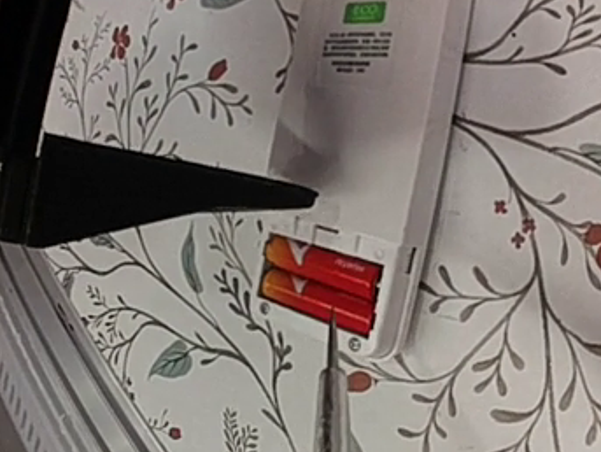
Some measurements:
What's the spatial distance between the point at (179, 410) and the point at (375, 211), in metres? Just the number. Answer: 0.138
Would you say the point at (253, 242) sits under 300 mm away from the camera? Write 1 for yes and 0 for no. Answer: 1
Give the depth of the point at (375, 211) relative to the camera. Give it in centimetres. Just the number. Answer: 16.6
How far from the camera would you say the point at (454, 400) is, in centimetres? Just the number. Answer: 16.6
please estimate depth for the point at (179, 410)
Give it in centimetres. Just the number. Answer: 24.7
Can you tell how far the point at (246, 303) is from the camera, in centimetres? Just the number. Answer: 22.1
